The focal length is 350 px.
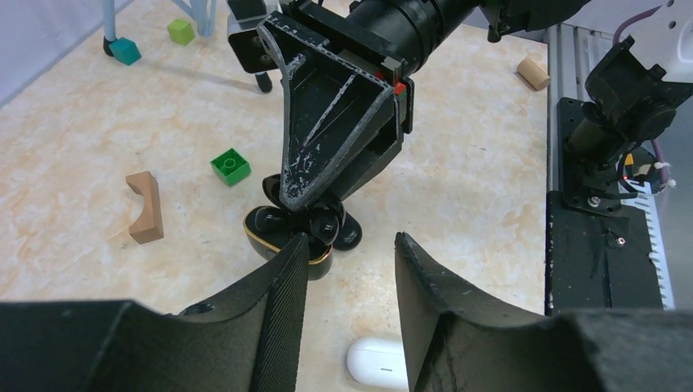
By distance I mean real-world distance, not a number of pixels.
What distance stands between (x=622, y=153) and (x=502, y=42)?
0.947ft

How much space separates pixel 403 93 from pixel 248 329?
0.528 feet

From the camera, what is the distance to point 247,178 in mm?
424

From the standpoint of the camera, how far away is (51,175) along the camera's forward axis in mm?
410

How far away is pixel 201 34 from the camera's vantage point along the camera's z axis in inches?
20.86

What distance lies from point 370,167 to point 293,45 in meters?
0.085

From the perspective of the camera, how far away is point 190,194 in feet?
1.335

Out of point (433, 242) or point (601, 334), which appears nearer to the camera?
point (601, 334)

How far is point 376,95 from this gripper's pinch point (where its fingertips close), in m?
0.082

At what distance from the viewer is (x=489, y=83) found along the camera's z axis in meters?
0.545

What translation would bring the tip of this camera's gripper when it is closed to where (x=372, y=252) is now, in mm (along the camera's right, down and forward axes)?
(22, 42, 235)

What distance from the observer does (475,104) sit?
518 mm

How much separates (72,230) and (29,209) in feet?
0.198

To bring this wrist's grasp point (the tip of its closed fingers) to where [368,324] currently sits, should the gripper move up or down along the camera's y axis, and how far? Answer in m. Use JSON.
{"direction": "down", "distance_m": 0.106}

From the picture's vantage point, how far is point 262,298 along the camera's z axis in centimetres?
8.0

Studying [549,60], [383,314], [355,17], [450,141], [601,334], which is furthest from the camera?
[549,60]

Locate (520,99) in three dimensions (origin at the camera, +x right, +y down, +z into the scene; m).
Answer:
(0.254, -0.147, 0.531)

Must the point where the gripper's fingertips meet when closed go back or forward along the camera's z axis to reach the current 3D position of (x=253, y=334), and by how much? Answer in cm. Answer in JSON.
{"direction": "back", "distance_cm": 8.6}

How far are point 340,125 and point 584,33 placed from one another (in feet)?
2.181

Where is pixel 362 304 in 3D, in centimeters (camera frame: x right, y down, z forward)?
(1.0, 10.8, 35.3)

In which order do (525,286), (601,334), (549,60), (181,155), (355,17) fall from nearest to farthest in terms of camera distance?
(601,334) → (355,17) → (525,286) → (181,155) → (549,60)

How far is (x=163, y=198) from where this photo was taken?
1.319ft

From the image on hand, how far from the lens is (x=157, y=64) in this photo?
1.710 feet

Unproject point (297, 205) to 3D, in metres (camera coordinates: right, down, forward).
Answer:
(-0.028, 0.005, 0.177)

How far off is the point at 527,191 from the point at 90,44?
0.669 metres

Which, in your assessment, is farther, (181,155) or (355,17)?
(181,155)

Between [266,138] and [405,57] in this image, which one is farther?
[266,138]
